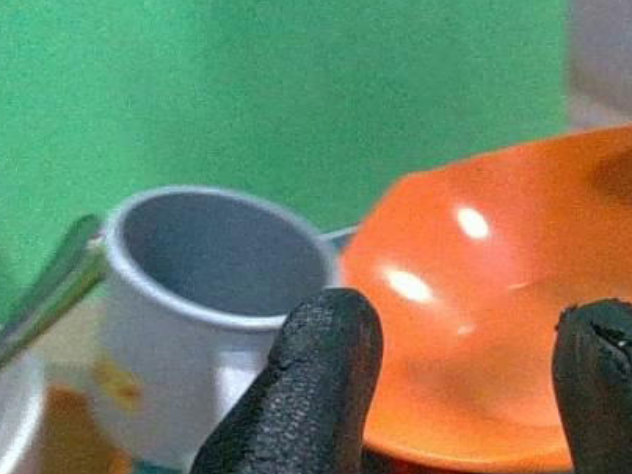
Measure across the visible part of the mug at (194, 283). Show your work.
Physical size ≈ 9.7 cm
Edge pixels: (91, 408), (264, 201)
Size in pixels = √((264 - 91)² + (408 - 201)²) = 270 px
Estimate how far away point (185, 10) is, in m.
0.330
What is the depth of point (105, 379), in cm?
21.0
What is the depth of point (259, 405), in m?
0.068
